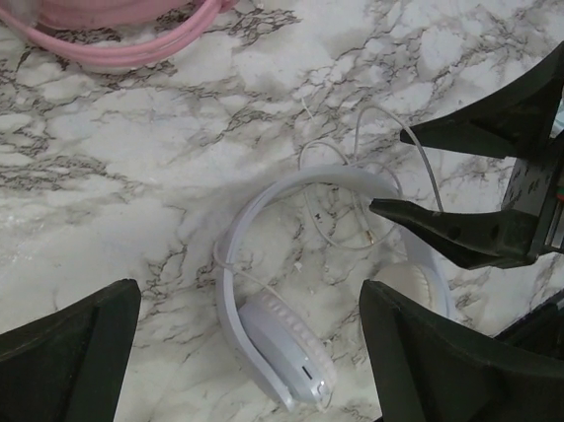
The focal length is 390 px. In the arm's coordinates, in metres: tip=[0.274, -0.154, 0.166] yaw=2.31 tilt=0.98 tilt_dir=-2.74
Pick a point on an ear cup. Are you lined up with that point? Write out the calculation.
Ear cup: at (416, 281)
Going straight down, the gripper lands at: (166, 271)
Gap right in the picture ≈ 0.184 m
Gap up in the picture ≈ -0.009 m
Picture right, in the arm's axes = (cos(yaw), sin(yaw)) = (cos(2.31), sin(2.31)) = (-0.674, 0.739)
Picture up, in the arm's axes = (-sin(yaw), cos(yaw)) = (-0.739, -0.674)
Move = gap right × picture right + gap up × picture up = 0.184 × (-0.674, 0.739) + (-0.009) × (-0.739, -0.674) = (-0.117, 0.142) m
Goal = tip + move = (0.274, -0.154) + (-0.117, 0.142) = (0.157, -0.012) m
Distance to move = √((-0.117)² + 0.142²) = 0.184 m
Lined up (within 0.02 m)? 0.184 ≥ 0.02, so no
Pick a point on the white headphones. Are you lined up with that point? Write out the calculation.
White headphones: at (280, 352)
Going straight down, the gripper lands at: (166, 271)
Gap right in the picture ≈ 0.058 m
Gap up in the picture ≈ -0.050 m
Picture right, in the arm's axes = (cos(yaw), sin(yaw)) = (cos(2.31), sin(2.31)) = (-0.674, 0.739)
Picture up, in the arm's axes = (-sin(yaw), cos(yaw)) = (-0.739, -0.674)
Move = gap right × picture right + gap up × picture up = 0.058 × (-0.674, 0.739) + (-0.050) × (-0.739, -0.674) = (-0.002, 0.077) m
Goal = tip + move = (0.274, -0.154) + (-0.002, 0.077) = (0.272, -0.077) m
Distance to move = √((-0.002)² + 0.077²) = 0.077 m
Lined up (within 0.02 m)? 0.077 ≥ 0.02, so no
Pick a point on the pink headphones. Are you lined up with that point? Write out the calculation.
Pink headphones: at (84, 17)
Going straight down, the gripper lands at: (166, 271)
Gap right in the picture ≈ -0.059 m
Gap up in the picture ≈ 0.158 m
Picture right, in the arm's axes = (cos(yaw), sin(yaw)) = (cos(2.31), sin(2.31)) = (-0.674, 0.739)
Picture up, in the arm's axes = (-sin(yaw), cos(yaw)) = (-0.739, -0.674)
Move = gap right × picture right + gap up × picture up = -0.059 × (-0.674, 0.739) + 0.158 × (-0.739, -0.674) = (-0.077, -0.150) m
Goal = tip + move = (0.274, -0.154) + (-0.077, -0.150) = (0.197, -0.304) m
Distance to move = √((-0.077)² + (-0.150)²) = 0.169 m
Lined up (within 0.02 m)? 0.169 ≥ 0.02, so no
